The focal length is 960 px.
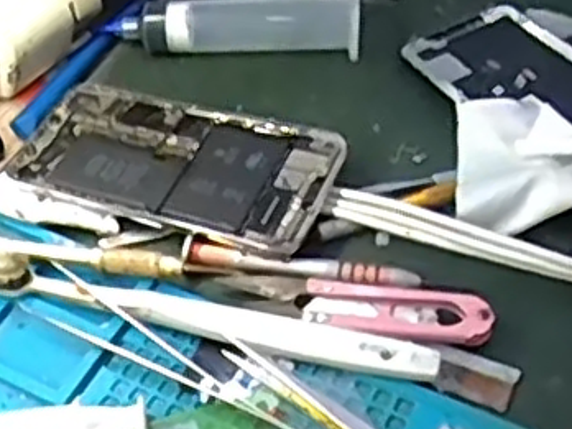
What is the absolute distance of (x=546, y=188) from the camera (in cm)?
40.6

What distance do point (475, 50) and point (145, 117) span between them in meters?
0.16

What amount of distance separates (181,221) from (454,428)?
0.14 m

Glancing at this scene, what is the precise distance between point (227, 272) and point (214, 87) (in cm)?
13.1

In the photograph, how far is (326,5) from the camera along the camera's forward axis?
0.48 meters

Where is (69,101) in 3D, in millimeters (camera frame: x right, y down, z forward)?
(-104, -55, 457)

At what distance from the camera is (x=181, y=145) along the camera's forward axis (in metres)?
0.43

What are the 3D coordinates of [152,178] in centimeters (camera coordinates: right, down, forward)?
(-5.9, -1.6, 41.7)

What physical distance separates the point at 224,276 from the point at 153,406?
62mm

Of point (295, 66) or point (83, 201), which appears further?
point (295, 66)

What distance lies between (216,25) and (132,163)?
10.3 centimetres

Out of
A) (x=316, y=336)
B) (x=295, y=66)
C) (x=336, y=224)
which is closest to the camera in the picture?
(x=316, y=336)

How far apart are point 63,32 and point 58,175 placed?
0.08 meters

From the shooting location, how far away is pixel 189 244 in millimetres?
391

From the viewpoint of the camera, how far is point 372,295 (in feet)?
1.24

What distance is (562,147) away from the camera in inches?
16.56

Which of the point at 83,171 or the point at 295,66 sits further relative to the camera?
the point at 295,66

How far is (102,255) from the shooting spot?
382 mm

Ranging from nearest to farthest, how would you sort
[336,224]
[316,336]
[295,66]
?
1. [316,336]
2. [336,224]
3. [295,66]

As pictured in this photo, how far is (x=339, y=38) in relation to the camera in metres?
0.48

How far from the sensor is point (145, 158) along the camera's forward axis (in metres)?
0.42

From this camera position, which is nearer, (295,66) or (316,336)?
(316,336)

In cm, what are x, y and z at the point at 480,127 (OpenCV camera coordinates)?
(8.4, -3.8, 43.8)
